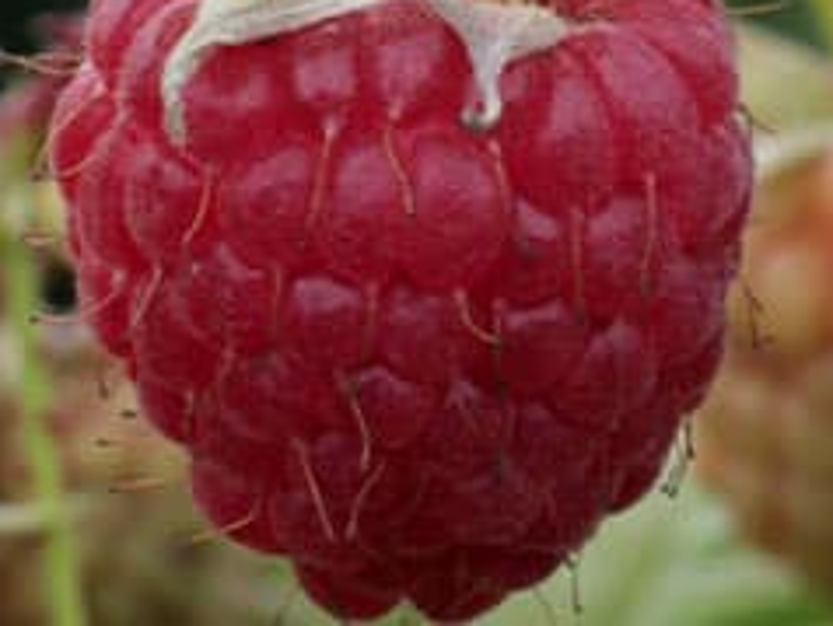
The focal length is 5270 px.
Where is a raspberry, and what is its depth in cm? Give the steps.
Pixel: (411, 264)
Edge pixels: (82, 278), (733, 243)
Apparent size = √((733 − 82)² + (278 − 243)²) = 652 px
True size ≈ 1.8 cm
Depth = focal length × true size / apparent size = 5270 × 1.8 / 652 = 14.5 cm
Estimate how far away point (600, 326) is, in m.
0.142
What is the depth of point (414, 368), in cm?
14.0
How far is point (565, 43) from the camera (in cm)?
14.3
